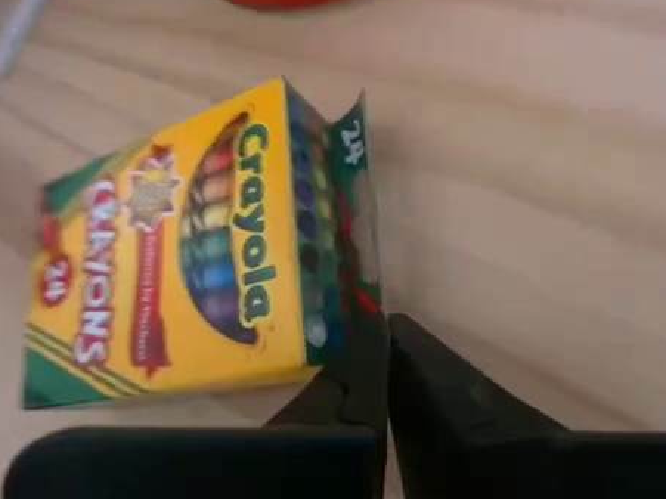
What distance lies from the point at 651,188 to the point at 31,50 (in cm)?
26.7

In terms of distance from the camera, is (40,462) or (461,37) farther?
(461,37)

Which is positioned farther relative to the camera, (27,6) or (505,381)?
(27,6)

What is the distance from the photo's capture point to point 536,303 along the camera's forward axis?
0.364ft

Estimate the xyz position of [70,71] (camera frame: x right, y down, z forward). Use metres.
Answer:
(-0.117, -0.080, 0.216)

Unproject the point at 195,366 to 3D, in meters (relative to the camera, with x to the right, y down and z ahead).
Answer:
(-0.031, 0.027, 0.111)

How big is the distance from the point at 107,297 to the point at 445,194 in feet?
0.31

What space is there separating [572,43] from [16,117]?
9.22 inches

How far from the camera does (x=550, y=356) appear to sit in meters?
0.11

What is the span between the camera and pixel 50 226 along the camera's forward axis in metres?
0.15

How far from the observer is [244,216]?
113 millimetres

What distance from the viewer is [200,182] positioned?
0.12m

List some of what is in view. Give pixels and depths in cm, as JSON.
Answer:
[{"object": "green-and-yellow crayon box", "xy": [174, 254], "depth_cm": 12.1}]

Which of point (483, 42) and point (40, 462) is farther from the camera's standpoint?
point (483, 42)

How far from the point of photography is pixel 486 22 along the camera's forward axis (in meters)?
0.13

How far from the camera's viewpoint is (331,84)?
152 millimetres

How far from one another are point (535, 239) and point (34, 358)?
142mm

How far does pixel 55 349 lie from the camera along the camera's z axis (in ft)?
0.45
